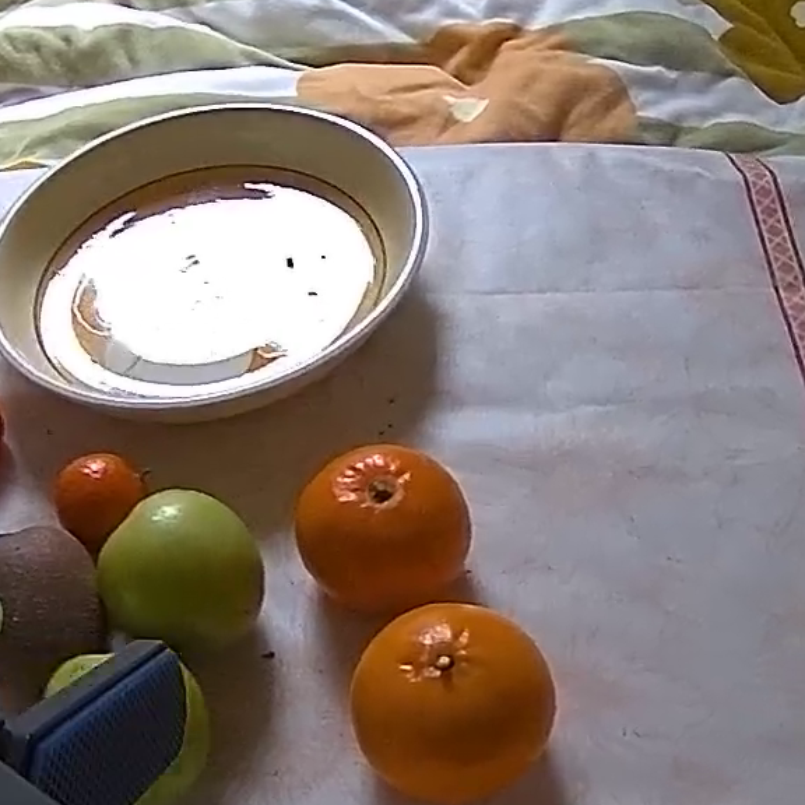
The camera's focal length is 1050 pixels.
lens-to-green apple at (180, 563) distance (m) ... 0.322
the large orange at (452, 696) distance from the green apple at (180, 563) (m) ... 0.100
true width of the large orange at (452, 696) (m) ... 0.061
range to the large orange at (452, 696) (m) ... 0.291
